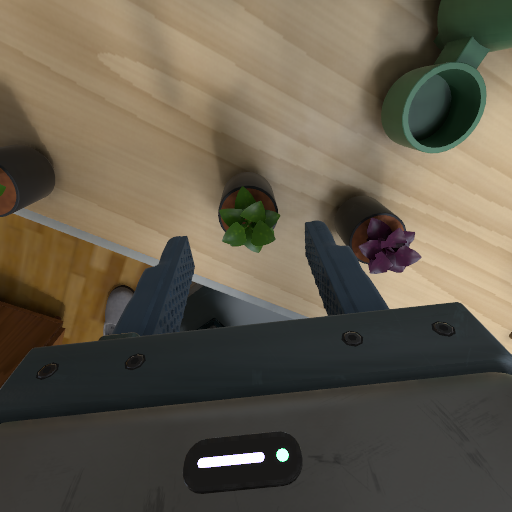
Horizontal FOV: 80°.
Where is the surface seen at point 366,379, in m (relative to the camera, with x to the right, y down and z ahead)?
(0.022, 0.025, 0.061)

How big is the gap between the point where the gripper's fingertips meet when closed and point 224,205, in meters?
0.044

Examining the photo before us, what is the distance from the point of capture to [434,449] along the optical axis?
0.157 ft

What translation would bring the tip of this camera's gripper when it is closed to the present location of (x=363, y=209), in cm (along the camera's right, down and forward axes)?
(7.9, -2.7, 4.9)

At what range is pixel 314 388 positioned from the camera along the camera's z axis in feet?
0.203

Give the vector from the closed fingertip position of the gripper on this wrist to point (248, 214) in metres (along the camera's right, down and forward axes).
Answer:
(0.000, -0.018, 0.014)

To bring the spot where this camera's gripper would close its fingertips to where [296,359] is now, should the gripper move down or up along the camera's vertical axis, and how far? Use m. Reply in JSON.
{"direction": "down", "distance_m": 0.028}

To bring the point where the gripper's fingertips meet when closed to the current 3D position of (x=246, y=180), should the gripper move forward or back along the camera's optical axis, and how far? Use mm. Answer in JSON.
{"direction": "forward", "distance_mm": 39}

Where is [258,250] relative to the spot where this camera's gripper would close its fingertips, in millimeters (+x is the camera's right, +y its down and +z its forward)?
(6, 2, 26)

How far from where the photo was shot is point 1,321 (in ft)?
3.457

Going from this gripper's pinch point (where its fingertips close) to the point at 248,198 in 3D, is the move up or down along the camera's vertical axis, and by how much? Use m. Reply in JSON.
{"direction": "up", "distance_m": 0.029}

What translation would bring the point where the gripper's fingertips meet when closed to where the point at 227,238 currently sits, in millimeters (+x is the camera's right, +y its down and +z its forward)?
(-13, -4, 16)

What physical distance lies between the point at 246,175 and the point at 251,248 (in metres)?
0.059

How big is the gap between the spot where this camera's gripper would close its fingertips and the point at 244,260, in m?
0.103

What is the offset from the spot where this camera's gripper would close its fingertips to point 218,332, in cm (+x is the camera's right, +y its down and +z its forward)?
(-0.5, 2.5, -8.7)

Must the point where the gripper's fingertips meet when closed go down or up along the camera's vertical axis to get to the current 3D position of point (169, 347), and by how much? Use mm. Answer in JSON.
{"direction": "down", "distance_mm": 28}

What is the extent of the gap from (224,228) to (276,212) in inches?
1.41

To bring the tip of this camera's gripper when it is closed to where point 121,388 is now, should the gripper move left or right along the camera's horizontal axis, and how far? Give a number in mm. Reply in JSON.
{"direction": "left", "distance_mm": 24}

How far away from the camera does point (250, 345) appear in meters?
0.071
